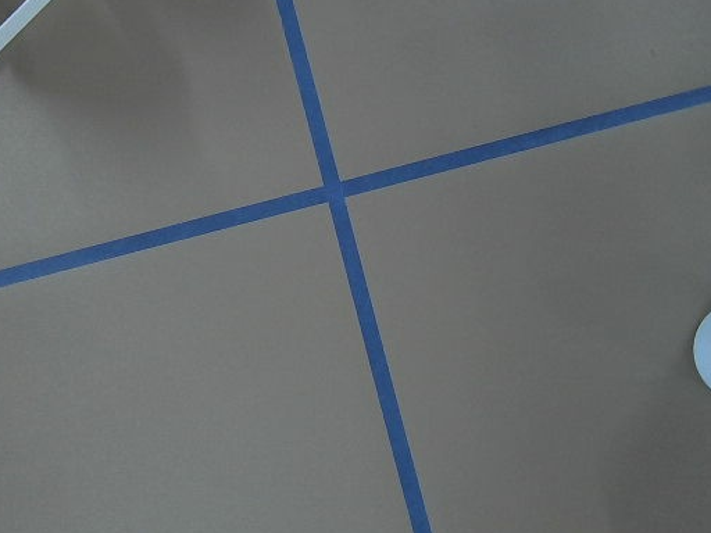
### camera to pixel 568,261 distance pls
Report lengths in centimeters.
About 37.6 cm.

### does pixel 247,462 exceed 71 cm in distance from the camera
No.

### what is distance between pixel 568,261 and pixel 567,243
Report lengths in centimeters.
About 1.1 cm.

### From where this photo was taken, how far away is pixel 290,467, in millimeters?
About 375 mm.

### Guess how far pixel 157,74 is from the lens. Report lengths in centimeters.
About 38.7 cm.

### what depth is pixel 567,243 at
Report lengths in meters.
About 0.376 m.

